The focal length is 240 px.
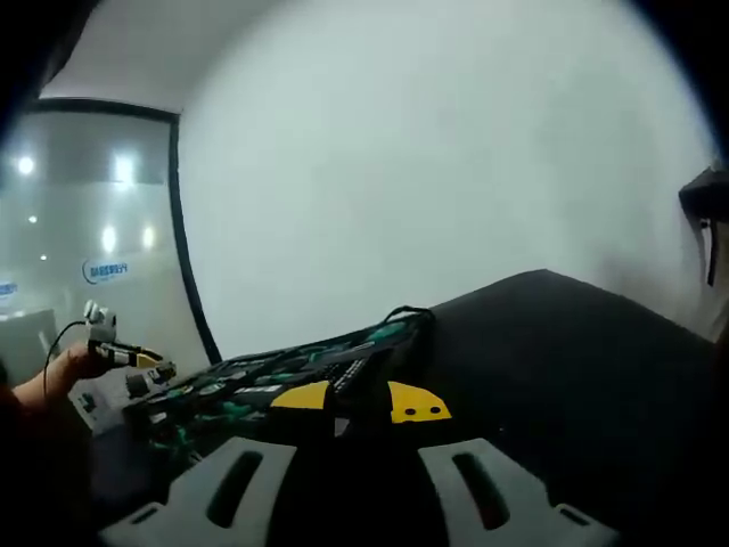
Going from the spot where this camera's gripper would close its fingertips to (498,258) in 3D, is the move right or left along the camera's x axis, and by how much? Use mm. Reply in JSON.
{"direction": "right", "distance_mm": 293}

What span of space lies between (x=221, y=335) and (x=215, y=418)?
87.4 cm

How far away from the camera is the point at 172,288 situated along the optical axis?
864mm

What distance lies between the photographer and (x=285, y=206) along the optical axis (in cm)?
68.3

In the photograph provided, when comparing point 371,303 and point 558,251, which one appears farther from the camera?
point 371,303

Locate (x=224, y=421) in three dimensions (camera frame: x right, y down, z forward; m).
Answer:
(-0.135, 0.144, 0.174)

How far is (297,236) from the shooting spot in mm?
676

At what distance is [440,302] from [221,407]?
19.30 inches

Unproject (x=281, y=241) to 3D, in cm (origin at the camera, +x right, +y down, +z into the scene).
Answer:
(-24.8, -10.0, 70.2)

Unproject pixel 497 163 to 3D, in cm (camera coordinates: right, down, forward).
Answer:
(30.6, -25.2, 44.7)

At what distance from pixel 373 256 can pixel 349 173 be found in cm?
22.8

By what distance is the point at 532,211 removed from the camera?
43.2 centimetres

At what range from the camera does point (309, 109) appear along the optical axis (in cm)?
61.1

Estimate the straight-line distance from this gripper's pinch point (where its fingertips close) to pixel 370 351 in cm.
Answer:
15.9

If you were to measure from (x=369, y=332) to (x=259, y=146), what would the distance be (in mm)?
732

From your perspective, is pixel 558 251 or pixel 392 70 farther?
pixel 392 70

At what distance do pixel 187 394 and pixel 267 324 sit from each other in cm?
47.2

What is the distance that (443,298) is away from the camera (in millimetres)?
543

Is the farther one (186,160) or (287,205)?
(186,160)

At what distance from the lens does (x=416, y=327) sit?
30.4 centimetres

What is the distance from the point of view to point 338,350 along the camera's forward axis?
345 mm

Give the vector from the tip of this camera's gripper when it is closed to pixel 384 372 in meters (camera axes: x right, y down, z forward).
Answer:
(0.006, 0.027, 0.061)

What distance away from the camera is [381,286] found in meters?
0.599

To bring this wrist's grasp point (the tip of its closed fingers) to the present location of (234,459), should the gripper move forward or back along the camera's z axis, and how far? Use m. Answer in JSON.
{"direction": "back", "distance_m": 0.079}

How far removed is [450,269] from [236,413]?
1.628 ft

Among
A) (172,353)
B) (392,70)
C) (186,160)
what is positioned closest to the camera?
(392,70)

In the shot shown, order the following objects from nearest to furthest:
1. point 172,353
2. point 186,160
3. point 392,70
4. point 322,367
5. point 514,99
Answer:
point 322,367 → point 514,99 → point 392,70 → point 172,353 → point 186,160
